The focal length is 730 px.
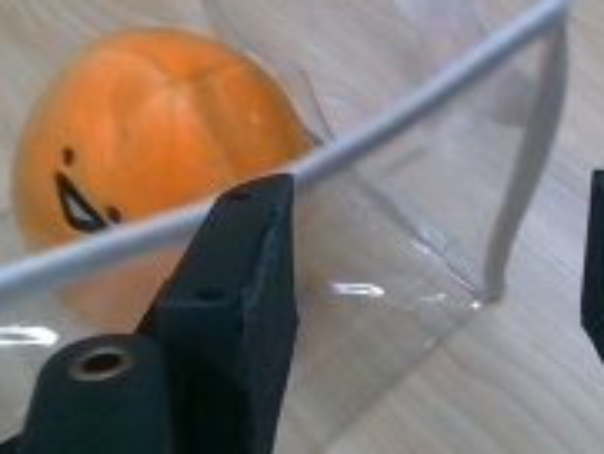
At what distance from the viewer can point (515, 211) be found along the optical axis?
0.262 m

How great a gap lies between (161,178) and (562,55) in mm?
128

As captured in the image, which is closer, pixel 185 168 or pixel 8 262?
pixel 185 168

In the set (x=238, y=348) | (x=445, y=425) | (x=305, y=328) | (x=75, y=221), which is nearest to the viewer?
(x=238, y=348)

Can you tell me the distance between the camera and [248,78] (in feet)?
0.844

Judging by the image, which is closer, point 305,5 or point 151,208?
point 151,208

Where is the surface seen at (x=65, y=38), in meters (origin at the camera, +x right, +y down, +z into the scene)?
(-0.135, -0.109, 0.426)

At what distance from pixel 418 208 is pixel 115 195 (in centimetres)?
16.6

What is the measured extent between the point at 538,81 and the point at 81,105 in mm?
150

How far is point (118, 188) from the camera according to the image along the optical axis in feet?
0.790

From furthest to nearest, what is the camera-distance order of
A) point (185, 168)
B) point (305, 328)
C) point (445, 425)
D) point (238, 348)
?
1. point (305, 328)
2. point (445, 425)
3. point (185, 168)
4. point (238, 348)

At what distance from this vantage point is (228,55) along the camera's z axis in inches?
10.19

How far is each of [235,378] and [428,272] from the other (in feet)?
0.923

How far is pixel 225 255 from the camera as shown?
0.079 meters

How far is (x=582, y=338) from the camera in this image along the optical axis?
1.061 feet

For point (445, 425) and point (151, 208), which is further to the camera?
point (445, 425)

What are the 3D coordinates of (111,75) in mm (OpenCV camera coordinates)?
(-62, -51, 245)

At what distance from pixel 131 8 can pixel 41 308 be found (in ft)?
0.595

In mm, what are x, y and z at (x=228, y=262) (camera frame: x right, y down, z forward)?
(-8, 4, 78)

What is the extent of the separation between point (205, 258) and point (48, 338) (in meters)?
0.300

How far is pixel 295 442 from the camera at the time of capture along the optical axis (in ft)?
1.058

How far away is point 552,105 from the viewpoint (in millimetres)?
196

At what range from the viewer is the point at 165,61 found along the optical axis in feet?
0.803
